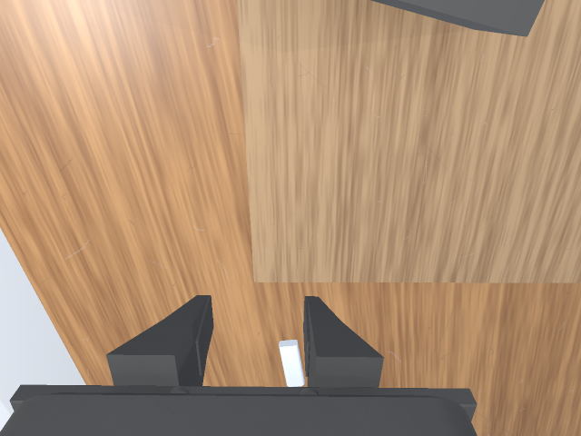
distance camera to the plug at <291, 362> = 11.0 in
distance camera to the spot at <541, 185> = 8.7 in
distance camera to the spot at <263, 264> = 9.7 in
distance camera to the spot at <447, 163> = 8.5 in
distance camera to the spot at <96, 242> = 9.6 in
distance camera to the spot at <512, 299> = 10.2 in
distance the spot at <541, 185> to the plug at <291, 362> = 7.4 in
